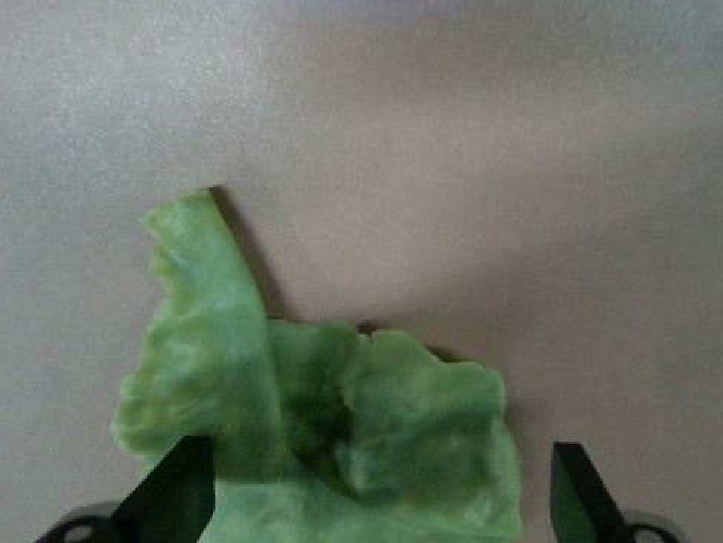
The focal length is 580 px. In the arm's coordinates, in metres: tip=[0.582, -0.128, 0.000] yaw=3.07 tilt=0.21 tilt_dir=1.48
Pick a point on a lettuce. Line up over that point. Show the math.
Lettuce: at (366, 465)
Where the gripper would land: (383, 470)
Offset right in the image ≈ -0.004 m
Offset up in the image ≈ 0.005 m
Image right, in the arm's axes = (cos(yaw), sin(yaw)) = (cos(3.07), sin(3.07)) = (-0.997, 0.072)
Image up, in the arm's axes = (-sin(yaw), cos(yaw)) = (-0.072, -0.997)
Move = offset right × image right + offset up × image up = -0.004 × (-0.997, 0.072) + 0.005 × (-0.072, -0.997) = (0.004, -0.005) m
New position = tip + move = (0.582, -0.128) + (0.004, -0.005) = (0.586, -0.133) m
Length of the move = √(0.004² + (-0.005)²) = 0.006 m
Lined up before moving (within 0.02 m)? 0.006 < 0.02, so yes
